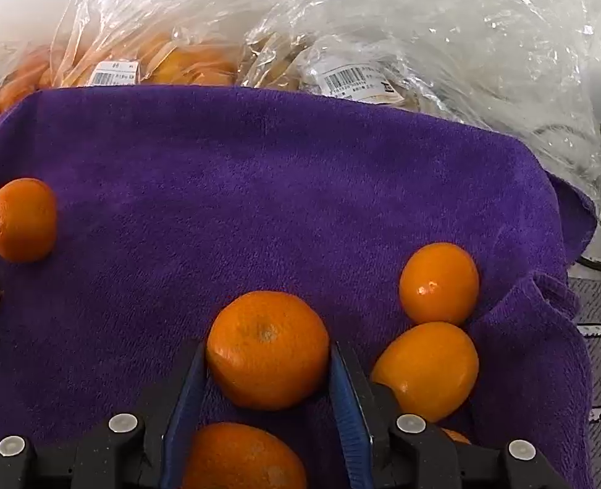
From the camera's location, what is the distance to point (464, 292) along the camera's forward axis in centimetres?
12.6

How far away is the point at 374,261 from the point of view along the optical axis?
16.0 centimetres

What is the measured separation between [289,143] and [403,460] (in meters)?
0.164

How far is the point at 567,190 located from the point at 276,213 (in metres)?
0.153

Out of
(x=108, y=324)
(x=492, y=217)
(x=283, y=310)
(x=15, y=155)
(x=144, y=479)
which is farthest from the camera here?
(x=15, y=155)

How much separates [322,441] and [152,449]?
6.4 centimetres

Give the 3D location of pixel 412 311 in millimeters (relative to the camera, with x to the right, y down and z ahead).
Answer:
(41, 24, 134)

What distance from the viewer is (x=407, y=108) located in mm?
201

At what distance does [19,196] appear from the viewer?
0.139 m

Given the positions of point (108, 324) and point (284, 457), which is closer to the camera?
point (284, 457)

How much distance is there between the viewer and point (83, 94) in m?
0.208

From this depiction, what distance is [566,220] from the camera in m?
0.164

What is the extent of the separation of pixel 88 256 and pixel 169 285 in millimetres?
49

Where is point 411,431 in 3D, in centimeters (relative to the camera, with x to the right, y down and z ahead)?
(2.5, 4.1, 7.4)

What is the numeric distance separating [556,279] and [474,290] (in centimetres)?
3.3

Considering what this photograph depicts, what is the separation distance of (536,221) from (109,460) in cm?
16.8

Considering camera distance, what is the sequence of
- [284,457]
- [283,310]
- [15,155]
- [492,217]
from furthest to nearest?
[15,155], [492,217], [283,310], [284,457]

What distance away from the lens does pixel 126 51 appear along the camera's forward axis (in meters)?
0.247

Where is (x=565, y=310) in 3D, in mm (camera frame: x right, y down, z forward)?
(92, 22, 107)

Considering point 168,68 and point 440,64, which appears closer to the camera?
point 440,64

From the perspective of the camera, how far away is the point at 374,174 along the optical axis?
0.190 meters

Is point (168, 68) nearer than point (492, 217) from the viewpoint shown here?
No

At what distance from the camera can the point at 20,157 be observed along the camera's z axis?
0.204 meters
